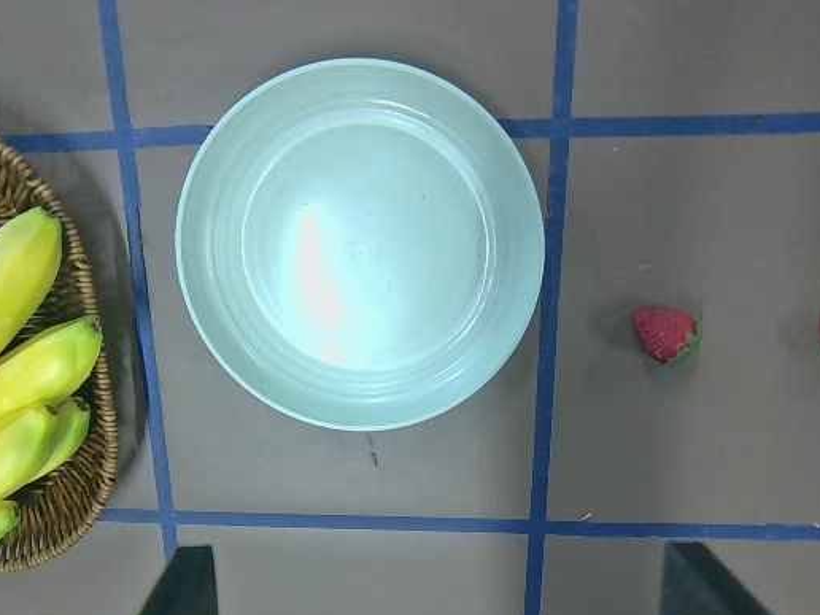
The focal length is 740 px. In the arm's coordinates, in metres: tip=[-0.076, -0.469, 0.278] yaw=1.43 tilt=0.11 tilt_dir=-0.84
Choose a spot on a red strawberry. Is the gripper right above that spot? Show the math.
Red strawberry: at (666, 329)
Spot straight below the gripper: (450, 308)
Offset right in the picture ≈ 0.115 m
Offset up in the picture ≈ -0.009 m
Picture right, in the arm's axes = (cos(yaw), sin(yaw)) = (cos(1.43), sin(1.43)) = (0.140, 0.990)
Picture up, in the arm's axes = (-sin(yaw), cos(yaw)) = (-0.990, 0.140)
Move = offset right × picture right + offset up × picture up = 0.115 × (0.140, 0.990) + (-0.009) × (-0.990, 0.140) = (0.025, 0.113) m
Target = tip + move = (-0.076, -0.469) + (0.025, 0.113) = (-0.051, -0.356) m
Length of the move = √(0.025² + 0.113²) = 0.116 m
Lined up (within 0.02 m)? 0.116 ≥ 0.02, so no
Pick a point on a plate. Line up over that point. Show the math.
Plate: at (359, 234)
Spot straight below the gripper: (450, 308)
Offset right in the picture ≈ -0.050 m
Offset up in the picture ≈ 0.041 m
Picture right, in the arm's axes = (cos(yaw), sin(yaw)) = (cos(1.43), sin(1.43)) = (0.140, 0.990)
Picture up, in the arm's axes = (-sin(yaw), cos(yaw)) = (-0.990, 0.140)
Move = offset right × picture right + offset up × picture up = -0.050 × (0.140, 0.990) + 0.041 × (-0.990, 0.140) = (-0.048, -0.044) m
Target = tip + move = (-0.076, -0.469) + (-0.048, -0.044) = (-0.124, -0.513) m
Length of the move = √((-0.048)² + (-0.044)²) = 0.065 m
Lined up before moving (within 0.02 m)? 0.065 ≥ 0.02, so no
